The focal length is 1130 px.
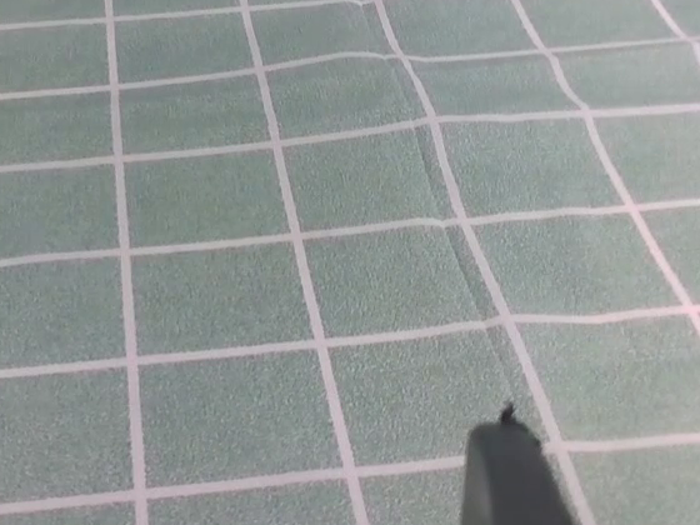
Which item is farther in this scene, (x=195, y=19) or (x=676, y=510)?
(x=195, y=19)

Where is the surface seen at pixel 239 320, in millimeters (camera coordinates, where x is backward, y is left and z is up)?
(-296, 29, -15)

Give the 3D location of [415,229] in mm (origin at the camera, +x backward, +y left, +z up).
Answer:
(-324, -18, 9)

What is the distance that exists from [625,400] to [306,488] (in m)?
0.08

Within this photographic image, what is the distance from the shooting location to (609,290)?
0.31 m

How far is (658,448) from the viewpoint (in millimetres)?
276

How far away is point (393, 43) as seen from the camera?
0.39 meters

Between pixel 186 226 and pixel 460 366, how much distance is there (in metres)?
0.09

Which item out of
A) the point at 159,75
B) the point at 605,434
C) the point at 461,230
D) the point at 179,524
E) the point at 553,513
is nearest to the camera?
the point at 553,513

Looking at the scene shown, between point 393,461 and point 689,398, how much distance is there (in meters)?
0.07

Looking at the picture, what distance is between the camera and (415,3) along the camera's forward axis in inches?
16.10

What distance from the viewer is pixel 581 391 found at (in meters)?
0.29

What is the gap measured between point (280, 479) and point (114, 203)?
0.348ft

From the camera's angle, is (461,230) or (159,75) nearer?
(461,230)

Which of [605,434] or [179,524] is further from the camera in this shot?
[605,434]

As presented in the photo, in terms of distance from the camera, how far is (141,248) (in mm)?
313

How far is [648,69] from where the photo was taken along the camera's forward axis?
38.7 cm

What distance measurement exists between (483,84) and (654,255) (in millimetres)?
87

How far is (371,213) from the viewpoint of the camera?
32.9cm

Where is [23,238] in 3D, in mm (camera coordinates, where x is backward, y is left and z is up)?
(-312, 92, 7)

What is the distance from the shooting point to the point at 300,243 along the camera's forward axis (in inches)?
12.53

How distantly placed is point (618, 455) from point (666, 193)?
0.10 meters

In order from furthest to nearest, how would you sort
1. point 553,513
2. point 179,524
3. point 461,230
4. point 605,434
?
point 461,230 > point 605,434 > point 179,524 > point 553,513
